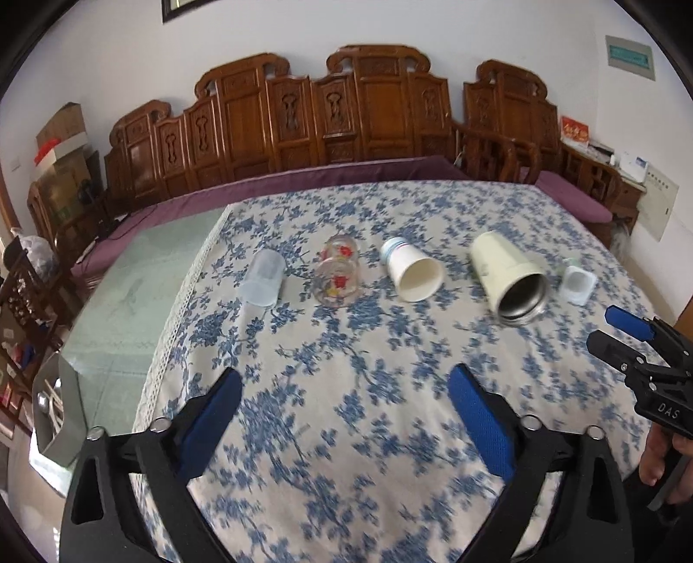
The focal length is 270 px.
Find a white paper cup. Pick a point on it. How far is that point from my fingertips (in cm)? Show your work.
Where the fingertips would meet: pixel (345, 363), depth ~ 13.1 cm
White paper cup: pixel (412, 271), depth ~ 34.2 cm
Forward = object depth - fingertip depth = 34.2 - 13.1 = 21.1 cm
Right of the fingertips ~ 8.9 cm
Down from the fingertips ~ -6.5 cm
Straight-line distance = sqrt(forward**2 + right**2 + down**2) = sqrt(21.1**2 + 8.9**2 + (-6.5)**2) = 23.8 cm
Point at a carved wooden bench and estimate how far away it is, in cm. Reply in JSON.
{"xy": [347, 130], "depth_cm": 113.5}
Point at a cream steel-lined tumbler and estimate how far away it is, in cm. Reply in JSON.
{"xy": [508, 277], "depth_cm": 27.9}
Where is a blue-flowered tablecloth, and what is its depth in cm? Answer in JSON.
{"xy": [347, 390], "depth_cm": 28.3}
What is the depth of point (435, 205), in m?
0.578
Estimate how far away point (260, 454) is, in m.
0.229
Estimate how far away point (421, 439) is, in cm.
23.3
